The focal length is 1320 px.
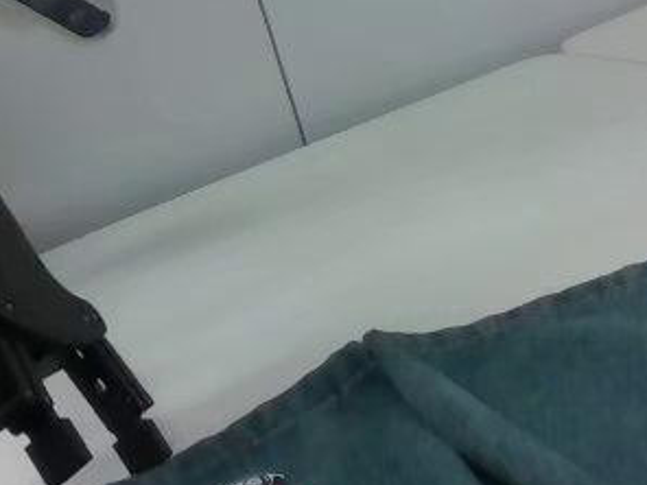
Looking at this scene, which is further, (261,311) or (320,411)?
(261,311)

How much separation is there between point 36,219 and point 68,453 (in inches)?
16.33

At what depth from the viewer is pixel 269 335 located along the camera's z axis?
2.129ft

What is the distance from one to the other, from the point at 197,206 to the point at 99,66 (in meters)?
0.118

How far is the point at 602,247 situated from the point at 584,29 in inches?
16.22

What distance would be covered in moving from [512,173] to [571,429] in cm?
28.8

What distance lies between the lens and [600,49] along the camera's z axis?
3.085 ft

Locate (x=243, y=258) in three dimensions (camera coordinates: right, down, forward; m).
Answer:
(-0.046, 0.010, 0.762)

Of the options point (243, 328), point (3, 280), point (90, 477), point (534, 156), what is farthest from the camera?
point (534, 156)

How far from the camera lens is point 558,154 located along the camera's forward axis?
2.509 ft

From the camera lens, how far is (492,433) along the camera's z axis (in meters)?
0.460

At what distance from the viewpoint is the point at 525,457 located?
0.441 m

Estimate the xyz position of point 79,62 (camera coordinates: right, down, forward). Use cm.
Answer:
(-16.5, -12.2, 88.4)

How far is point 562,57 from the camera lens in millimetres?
944

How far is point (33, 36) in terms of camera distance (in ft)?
2.842

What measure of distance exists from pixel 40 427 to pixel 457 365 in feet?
0.561

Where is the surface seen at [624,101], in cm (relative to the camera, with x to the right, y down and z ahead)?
(18.3, -8.6, 81.7)

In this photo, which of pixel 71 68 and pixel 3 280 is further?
pixel 71 68

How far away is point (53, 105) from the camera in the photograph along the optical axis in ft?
2.907

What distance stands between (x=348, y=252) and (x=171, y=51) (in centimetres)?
25.8

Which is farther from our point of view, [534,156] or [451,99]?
[451,99]

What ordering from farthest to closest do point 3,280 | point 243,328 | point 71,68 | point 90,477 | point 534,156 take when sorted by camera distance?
point 71,68
point 534,156
point 243,328
point 90,477
point 3,280

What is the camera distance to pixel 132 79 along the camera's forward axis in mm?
900
